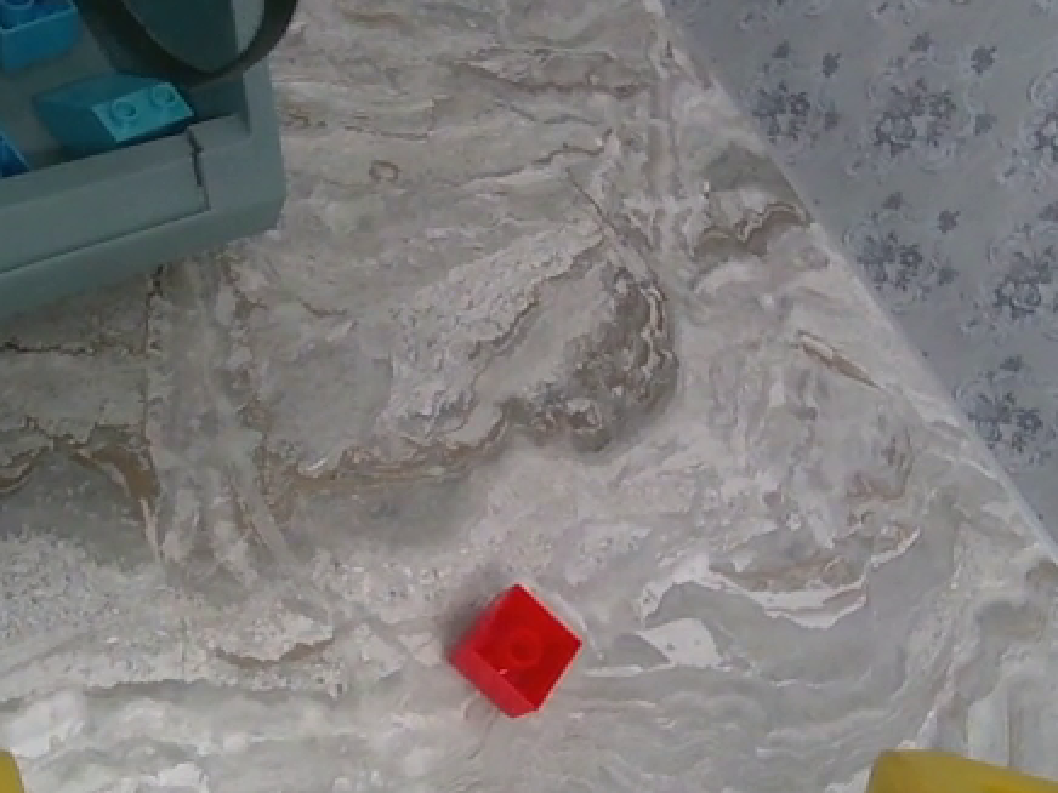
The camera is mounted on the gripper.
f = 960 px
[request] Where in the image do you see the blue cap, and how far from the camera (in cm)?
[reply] I can't tell, because I don't see any blue cap.
[request] Locate a red brick and estimate the distance from the camera (cm).
[reply] 518,648, 32.5cm
[request] Find the marbled counter. Give the pixel, then the depth in cm.
[reply] 731,350, 45.1cm
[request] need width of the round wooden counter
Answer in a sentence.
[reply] I don't see the round wooden counter anywhere in the frame.
